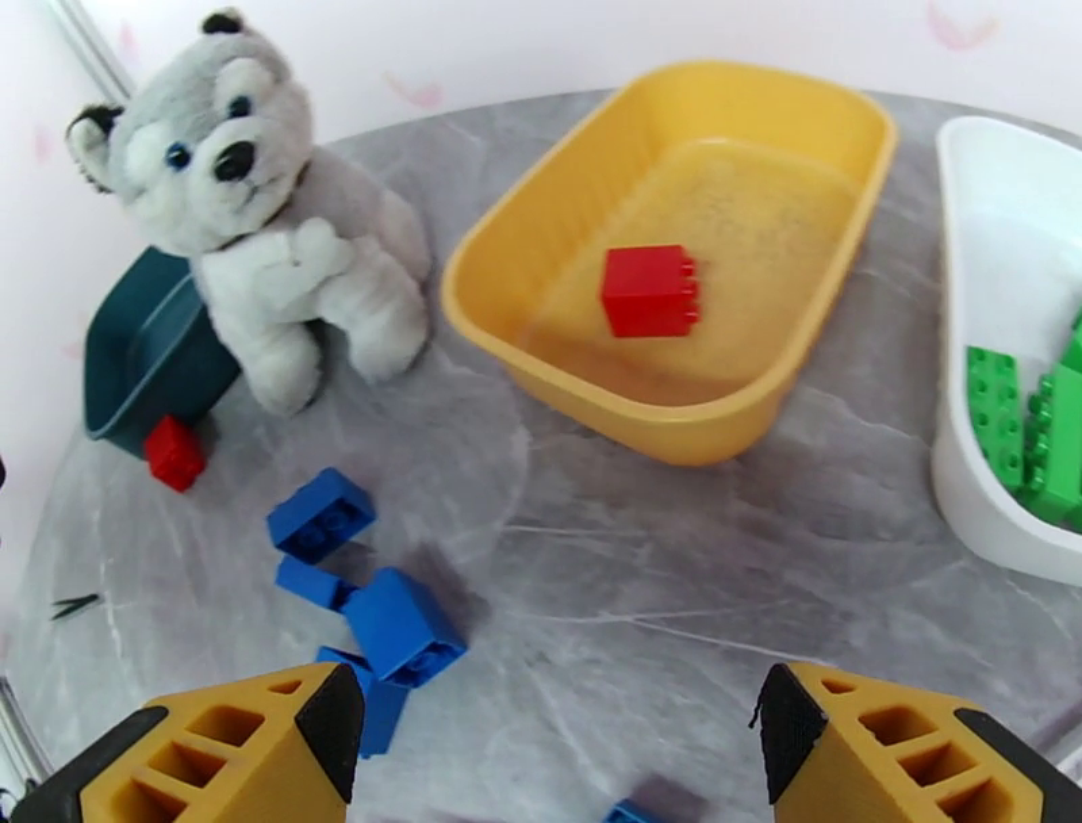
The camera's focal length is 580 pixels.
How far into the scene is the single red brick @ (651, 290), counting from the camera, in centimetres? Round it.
The z-distance from the camera to the single red brick @ (651, 290) is 25 centimetres.
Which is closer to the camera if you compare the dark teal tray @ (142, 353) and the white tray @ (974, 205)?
Depth-wise, of the dark teal tray @ (142, 353) and the white tray @ (974, 205), the nearer is the white tray.
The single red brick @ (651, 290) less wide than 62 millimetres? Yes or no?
Yes
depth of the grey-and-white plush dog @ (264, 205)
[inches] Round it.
The camera sees the grey-and-white plush dog @ (264, 205) at a depth of 8 inches.
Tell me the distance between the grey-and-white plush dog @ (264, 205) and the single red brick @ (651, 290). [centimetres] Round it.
The straight-line distance between the grey-and-white plush dog @ (264, 205) and the single red brick @ (651, 290) is 18 centimetres.
